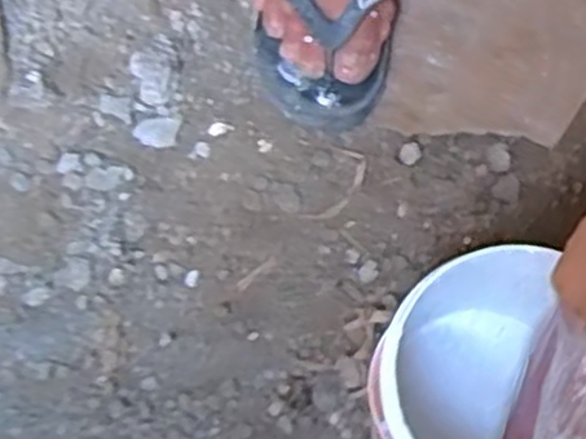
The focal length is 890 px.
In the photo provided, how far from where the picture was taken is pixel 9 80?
681mm

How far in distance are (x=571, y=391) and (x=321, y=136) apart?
30.6cm

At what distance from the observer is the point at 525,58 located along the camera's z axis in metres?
0.736

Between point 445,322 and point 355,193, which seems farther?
point 355,193

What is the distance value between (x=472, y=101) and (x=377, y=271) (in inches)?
6.62

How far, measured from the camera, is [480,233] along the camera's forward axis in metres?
0.683

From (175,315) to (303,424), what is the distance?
119 mm

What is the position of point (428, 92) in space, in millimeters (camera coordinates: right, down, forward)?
(110, -103, 715)

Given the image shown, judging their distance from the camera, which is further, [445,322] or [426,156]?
[426,156]

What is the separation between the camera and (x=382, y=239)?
0.673 m

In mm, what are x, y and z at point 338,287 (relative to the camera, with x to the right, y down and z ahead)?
(33, 50, 656)

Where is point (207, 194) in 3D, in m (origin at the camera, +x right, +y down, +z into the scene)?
(-0.065, -0.020, 0.676)

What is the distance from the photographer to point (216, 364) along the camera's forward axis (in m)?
0.630

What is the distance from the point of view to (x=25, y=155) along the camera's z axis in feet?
2.207

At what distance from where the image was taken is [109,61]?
2.326ft

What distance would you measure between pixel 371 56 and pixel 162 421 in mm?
312

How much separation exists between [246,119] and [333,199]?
9.5cm

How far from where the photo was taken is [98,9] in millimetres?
725

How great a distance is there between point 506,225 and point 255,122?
21.1 centimetres

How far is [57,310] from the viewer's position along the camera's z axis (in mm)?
632

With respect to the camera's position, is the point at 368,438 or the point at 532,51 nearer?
the point at 368,438
